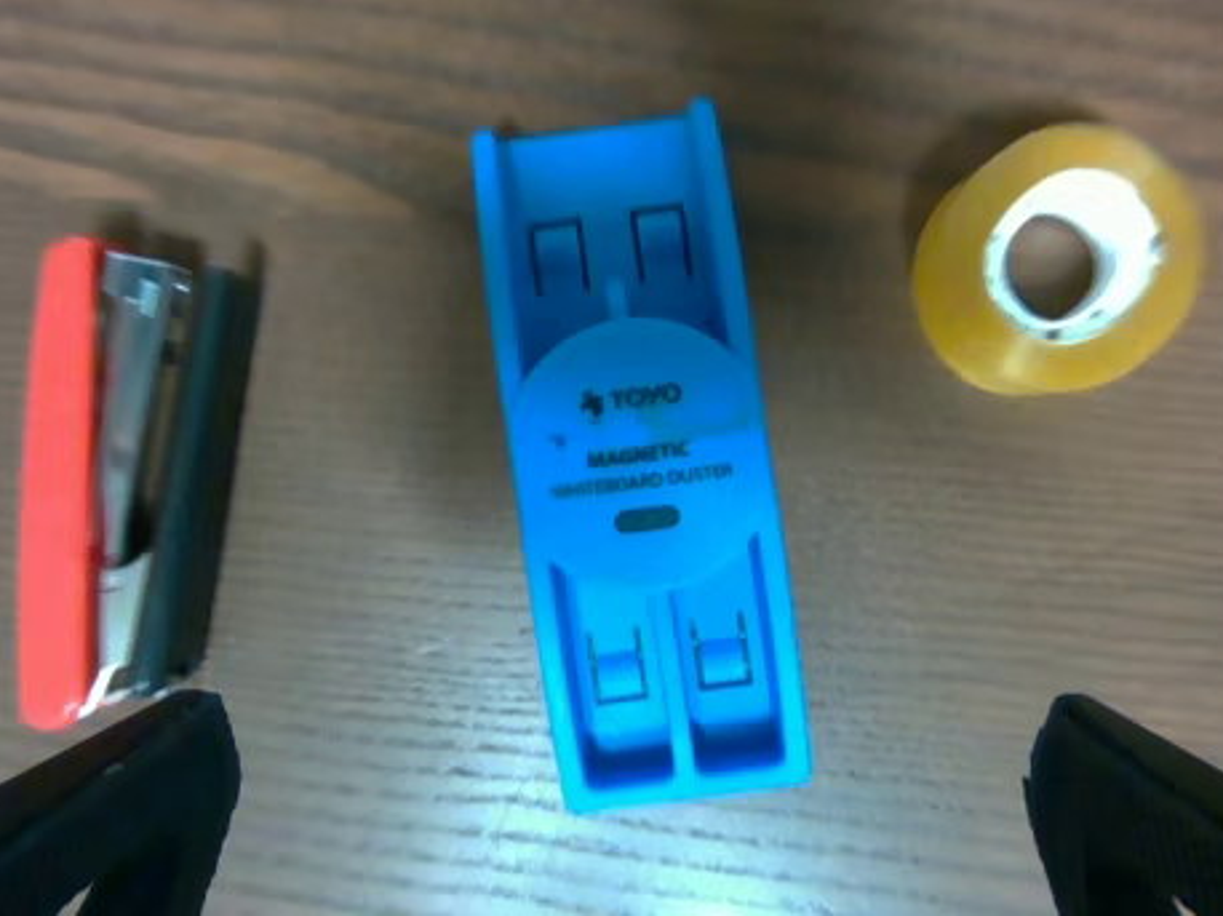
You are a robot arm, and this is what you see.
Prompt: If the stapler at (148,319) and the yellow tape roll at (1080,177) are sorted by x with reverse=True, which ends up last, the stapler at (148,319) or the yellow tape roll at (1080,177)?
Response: The stapler

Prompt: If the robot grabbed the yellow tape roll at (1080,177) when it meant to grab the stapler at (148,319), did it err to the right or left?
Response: Right

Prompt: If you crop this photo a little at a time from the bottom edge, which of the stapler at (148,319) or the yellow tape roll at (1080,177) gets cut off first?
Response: The stapler

